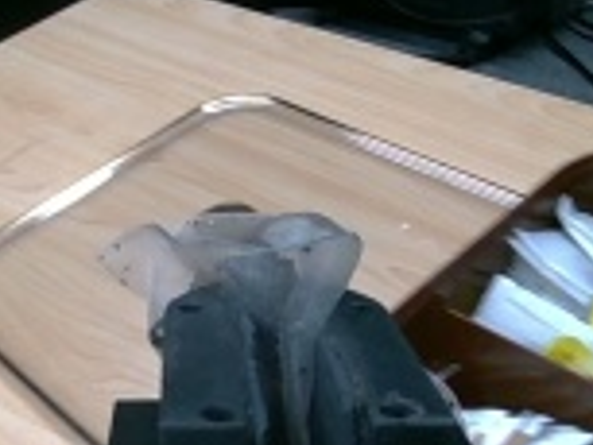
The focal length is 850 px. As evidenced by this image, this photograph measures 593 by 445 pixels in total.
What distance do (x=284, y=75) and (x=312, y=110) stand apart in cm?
5.3

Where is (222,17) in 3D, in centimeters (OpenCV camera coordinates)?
(-5.9, -16.0, 67.1)

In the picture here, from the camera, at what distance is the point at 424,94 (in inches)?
21.71

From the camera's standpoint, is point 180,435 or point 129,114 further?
point 129,114

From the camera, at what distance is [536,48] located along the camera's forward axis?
1862 millimetres

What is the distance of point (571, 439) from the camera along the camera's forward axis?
0.292 meters

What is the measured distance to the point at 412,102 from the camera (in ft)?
1.786

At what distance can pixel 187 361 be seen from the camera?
0.085 m

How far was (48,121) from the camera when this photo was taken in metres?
0.572

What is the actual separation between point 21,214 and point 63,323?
0.106m

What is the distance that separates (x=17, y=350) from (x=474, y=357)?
21.8 cm

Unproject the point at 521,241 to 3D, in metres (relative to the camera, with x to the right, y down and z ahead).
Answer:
(0.089, 0.009, 0.352)

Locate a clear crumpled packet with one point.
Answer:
(249,268)

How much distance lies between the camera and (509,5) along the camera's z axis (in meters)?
1.735

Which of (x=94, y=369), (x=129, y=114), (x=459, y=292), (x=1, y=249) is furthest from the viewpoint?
(x=129, y=114)

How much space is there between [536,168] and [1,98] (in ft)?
1.221

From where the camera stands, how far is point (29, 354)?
1.304 feet

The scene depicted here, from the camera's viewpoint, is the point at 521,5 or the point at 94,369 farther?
the point at 521,5
